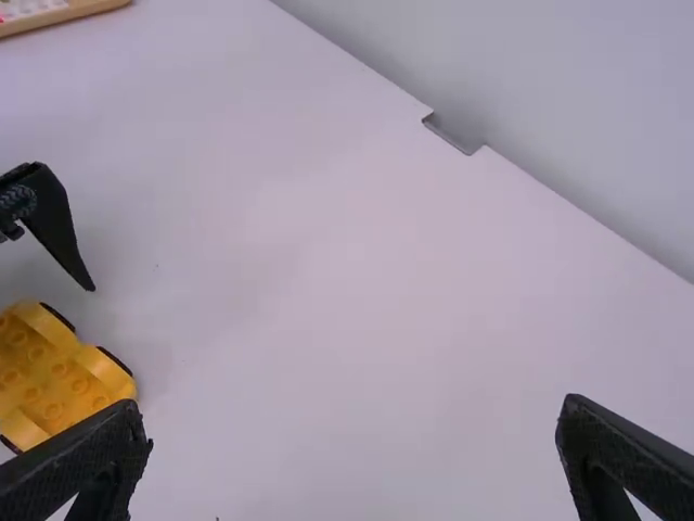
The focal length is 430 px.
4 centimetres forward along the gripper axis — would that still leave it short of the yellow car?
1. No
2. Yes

2

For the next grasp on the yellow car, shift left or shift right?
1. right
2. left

2

